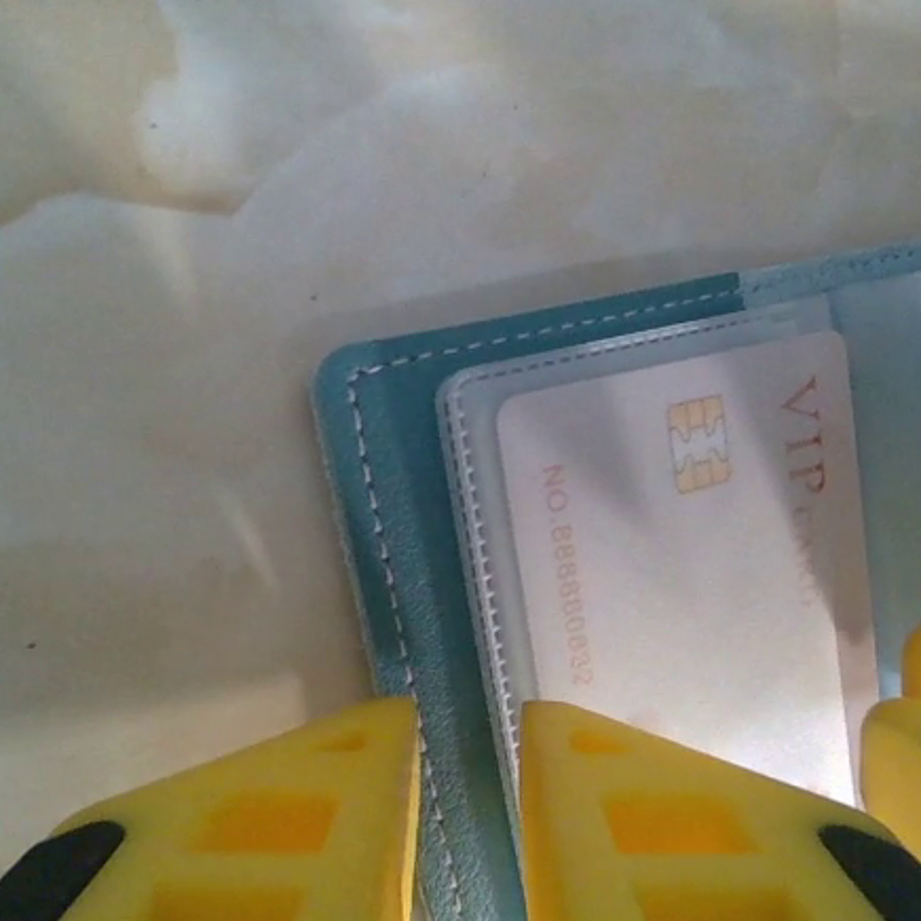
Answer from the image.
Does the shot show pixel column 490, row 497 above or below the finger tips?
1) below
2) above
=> 2
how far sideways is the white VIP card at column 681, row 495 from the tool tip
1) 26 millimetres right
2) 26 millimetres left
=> 1
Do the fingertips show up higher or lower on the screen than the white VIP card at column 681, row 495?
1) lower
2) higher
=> 1
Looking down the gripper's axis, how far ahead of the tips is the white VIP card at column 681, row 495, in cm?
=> 2.1 centimetres
